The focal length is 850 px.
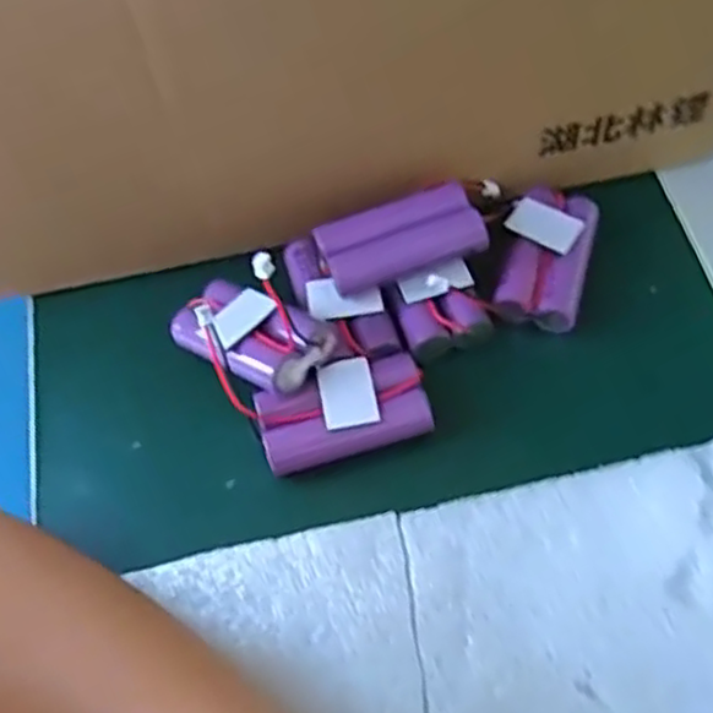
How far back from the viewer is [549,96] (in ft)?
1.158

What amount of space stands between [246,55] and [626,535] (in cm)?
21.6

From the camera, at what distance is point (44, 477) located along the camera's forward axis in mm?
353

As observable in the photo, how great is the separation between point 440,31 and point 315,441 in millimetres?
158

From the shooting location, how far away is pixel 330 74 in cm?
32.3

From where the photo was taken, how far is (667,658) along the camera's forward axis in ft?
0.904

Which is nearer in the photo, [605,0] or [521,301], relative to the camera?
[605,0]

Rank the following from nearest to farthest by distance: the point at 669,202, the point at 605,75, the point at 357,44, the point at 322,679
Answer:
the point at 322,679, the point at 357,44, the point at 605,75, the point at 669,202

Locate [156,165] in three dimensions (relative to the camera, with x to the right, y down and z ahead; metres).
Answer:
(-0.076, -0.072, 0.346)

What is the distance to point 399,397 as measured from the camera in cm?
33.6

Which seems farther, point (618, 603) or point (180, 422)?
point (180, 422)

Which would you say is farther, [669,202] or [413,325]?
[669,202]

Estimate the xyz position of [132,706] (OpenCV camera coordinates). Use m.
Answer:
(-0.064, 0.100, 0.244)

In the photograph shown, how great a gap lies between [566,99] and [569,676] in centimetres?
23.1

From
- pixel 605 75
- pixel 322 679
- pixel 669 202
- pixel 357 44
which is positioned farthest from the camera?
pixel 669 202

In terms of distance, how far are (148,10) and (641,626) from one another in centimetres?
26.0

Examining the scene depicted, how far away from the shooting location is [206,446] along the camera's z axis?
35.0 cm

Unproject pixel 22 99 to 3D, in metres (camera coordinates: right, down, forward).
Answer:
(-0.112, -0.086, 0.311)

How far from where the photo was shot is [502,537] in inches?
11.96

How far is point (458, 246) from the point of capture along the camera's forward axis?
14.01 inches

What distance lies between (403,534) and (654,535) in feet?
0.303

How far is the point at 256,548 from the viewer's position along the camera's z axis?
315mm

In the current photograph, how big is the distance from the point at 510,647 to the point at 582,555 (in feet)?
0.141
